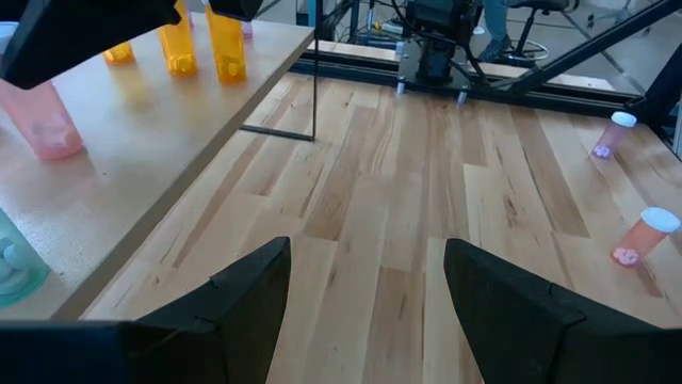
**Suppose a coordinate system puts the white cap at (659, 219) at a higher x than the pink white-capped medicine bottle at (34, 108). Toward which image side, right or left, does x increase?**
right

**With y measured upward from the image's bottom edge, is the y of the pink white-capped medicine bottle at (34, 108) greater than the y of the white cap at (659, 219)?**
yes

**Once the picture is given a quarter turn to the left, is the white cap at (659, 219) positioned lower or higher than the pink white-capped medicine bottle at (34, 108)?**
higher

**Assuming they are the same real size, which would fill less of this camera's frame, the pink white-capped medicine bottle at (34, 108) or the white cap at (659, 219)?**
the white cap

